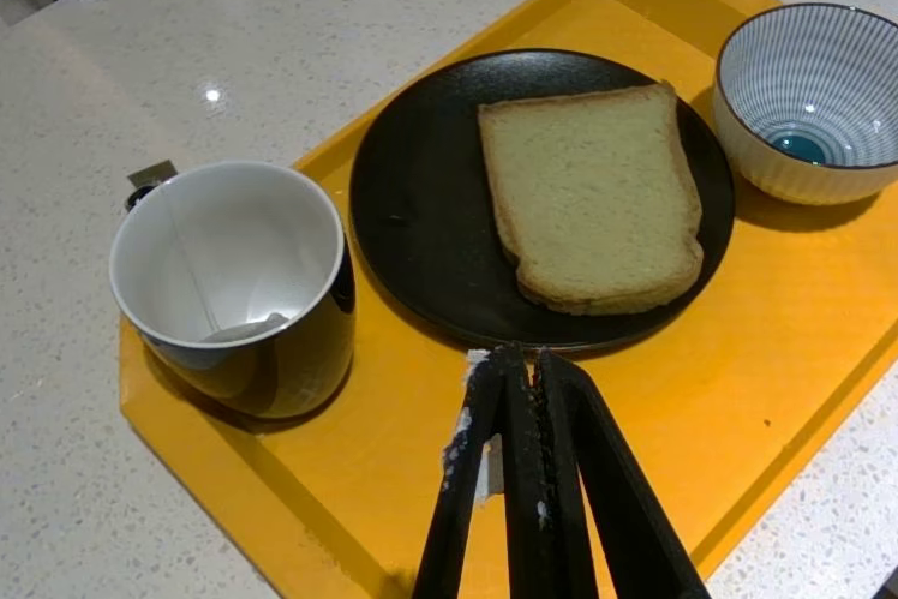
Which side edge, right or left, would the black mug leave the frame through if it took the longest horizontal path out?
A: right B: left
A
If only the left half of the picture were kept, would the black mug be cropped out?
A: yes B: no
B
